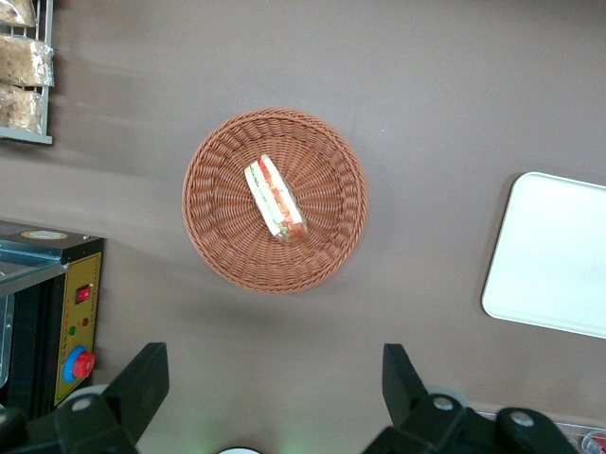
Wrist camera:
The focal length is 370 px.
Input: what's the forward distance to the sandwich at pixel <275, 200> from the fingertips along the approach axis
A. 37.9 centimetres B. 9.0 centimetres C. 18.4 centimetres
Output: A.
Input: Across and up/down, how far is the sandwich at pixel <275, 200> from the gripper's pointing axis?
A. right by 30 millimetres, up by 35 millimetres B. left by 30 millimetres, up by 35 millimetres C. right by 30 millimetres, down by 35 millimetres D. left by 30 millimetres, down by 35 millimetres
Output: B.
